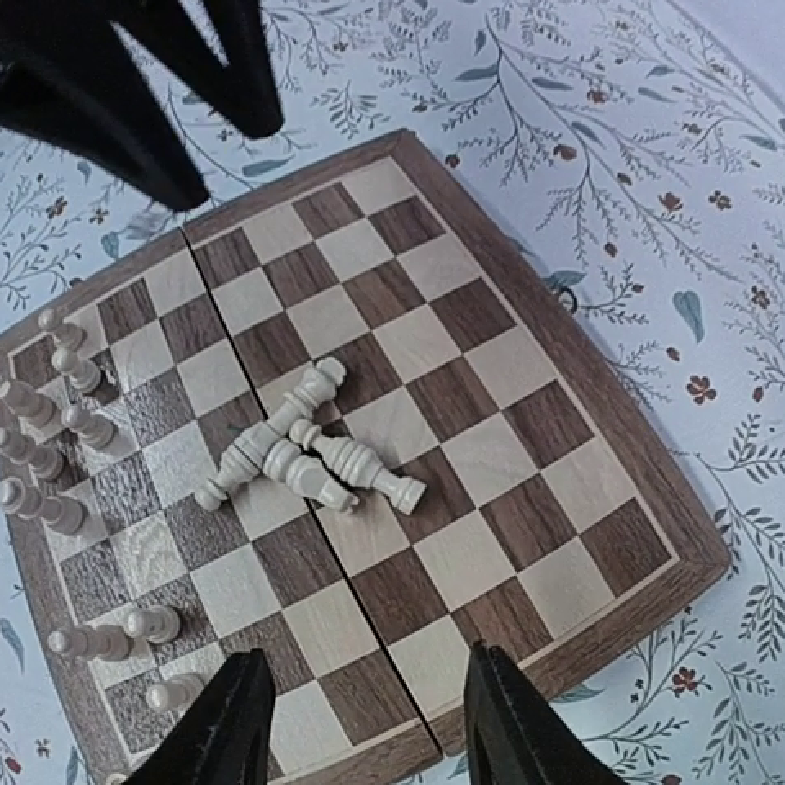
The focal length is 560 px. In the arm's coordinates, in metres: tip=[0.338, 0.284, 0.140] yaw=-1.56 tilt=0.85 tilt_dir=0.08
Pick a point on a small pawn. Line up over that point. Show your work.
Small pawn: pixel (84, 375)
Spot straight below the gripper: (392, 645)
Offset right in the image: about -0.142 m
Offset up in the image: about 0.119 m
Image right, in the arm's axes = (cos(yaw), sin(yaw)) = (cos(-1.56), sin(-1.56)) = (0.011, -1.000)
Image up, in the arm's axes = (-sin(yaw), cos(yaw)) = (1.000, 0.011)
Move = offset right * image right + offset up * image up = -0.142 * (0.011, -1.000) + 0.119 * (1.000, 0.011) = (0.117, 0.143) m
Goal = tip + move = (0.338, 0.284) + (0.117, 0.143) = (0.455, 0.427) m
Distance to move = sqrt(0.117^2 + 0.143^2) = 0.185 m
Lined up before the move (within 0.02 m)? 0.185 >= 0.02, so no
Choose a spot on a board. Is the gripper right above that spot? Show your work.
Board: pixel (556, 538)
Spot straight below the gripper: (392, 645)
Offset right in the image: about 0.066 m
Offset up in the image: about 0.036 m
Image right, in the arm's axes = (cos(yaw), sin(yaw)) = (cos(-1.56), sin(-1.56)) = (0.011, -1.000)
Image up, in the arm's axes = (-sin(yaw), cos(yaw)) = (1.000, 0.011)
Move = offset right * image right + offset up * image up = 0.066 * (0.011, -1.000) + 0.036 * (1.000, 0.011) = (0.037, -0.066) m
Goal = tip + move = (0.338, 0.284) + (0.037, -0.066) = (0.375, 0.218) m
Distance to move = sqrt(0.037^2 + (-0.066)^2) = 0.076 m
Lined up (within 0.02 m)? 0.076 >= 0.02, so no
